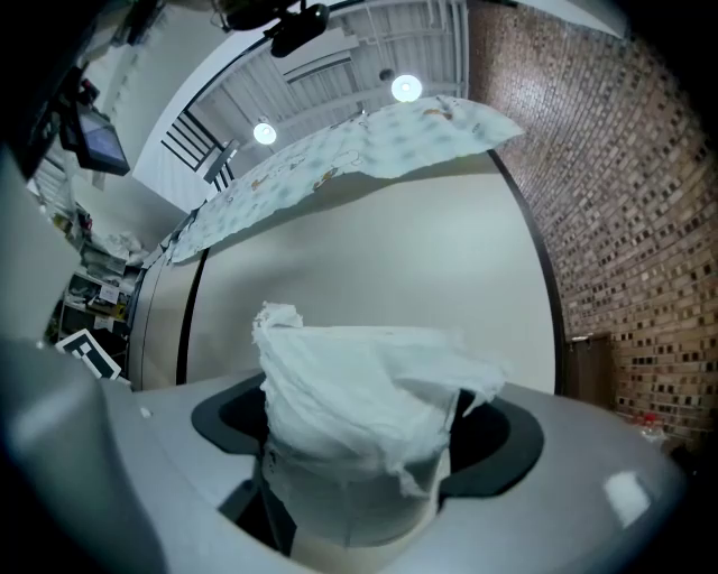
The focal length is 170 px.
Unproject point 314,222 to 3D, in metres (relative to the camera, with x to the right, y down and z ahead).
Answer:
(-0.087, -0.123, 0.310)

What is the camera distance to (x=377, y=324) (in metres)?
0.208

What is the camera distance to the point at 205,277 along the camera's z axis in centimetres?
45.1

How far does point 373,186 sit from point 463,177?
0.517 ft

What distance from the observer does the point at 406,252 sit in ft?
0.730

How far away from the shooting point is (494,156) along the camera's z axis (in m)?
0.210

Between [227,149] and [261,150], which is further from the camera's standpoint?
[261,150]

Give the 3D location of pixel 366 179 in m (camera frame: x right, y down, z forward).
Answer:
(0.013, -0.203, 0.293)

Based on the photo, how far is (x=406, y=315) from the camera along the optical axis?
198mm

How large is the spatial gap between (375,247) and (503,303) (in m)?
0.181

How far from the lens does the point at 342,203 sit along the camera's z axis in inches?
11.72

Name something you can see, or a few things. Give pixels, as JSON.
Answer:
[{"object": "roll", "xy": [359, 409]}]

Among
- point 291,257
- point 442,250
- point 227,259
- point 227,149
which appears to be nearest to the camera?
point 442,250

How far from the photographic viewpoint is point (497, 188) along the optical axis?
19.5 centimetres

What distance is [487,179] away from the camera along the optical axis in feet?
0.674

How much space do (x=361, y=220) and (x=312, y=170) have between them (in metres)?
0.222

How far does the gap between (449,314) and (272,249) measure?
0.350 m

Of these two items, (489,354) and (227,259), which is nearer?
(489,354)
